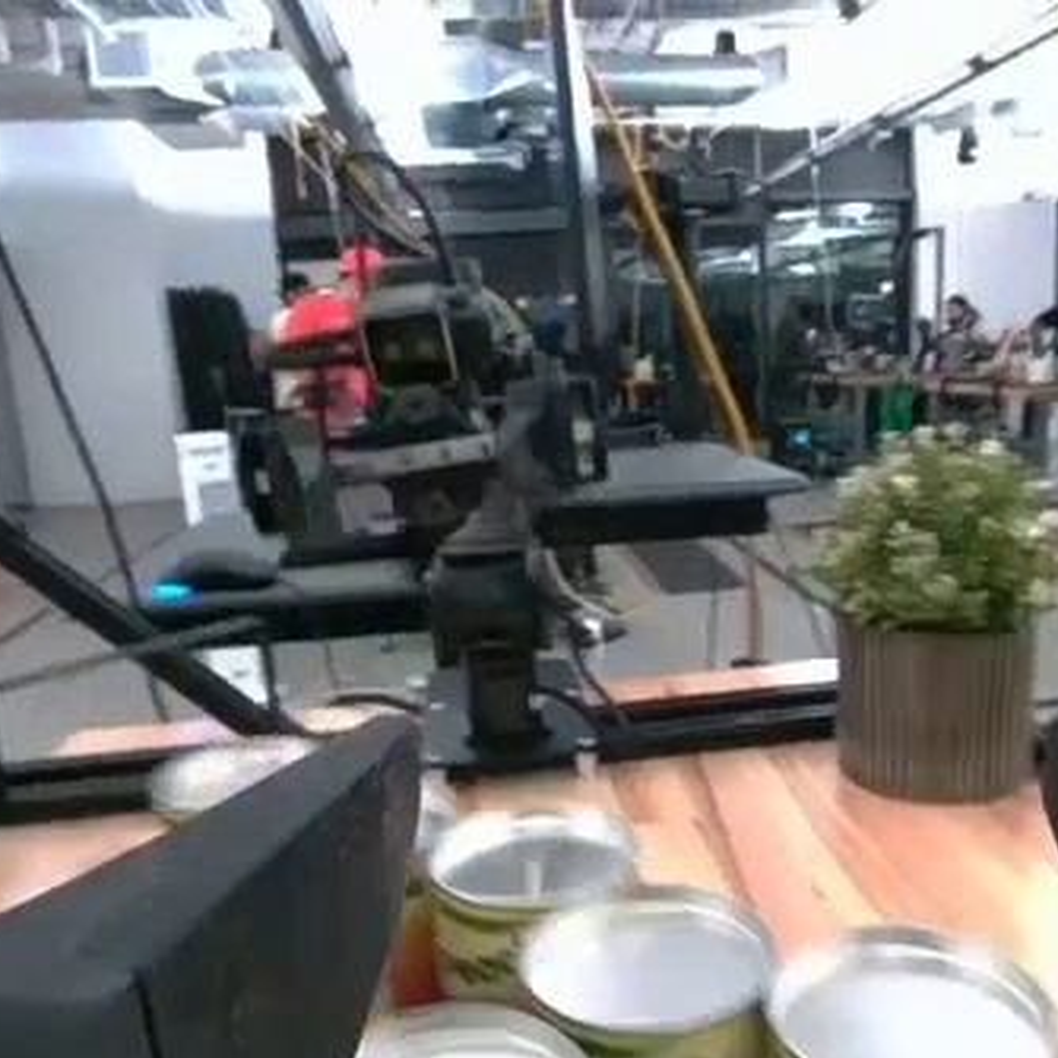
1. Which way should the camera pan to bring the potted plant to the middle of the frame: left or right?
Right
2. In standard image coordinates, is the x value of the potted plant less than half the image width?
No
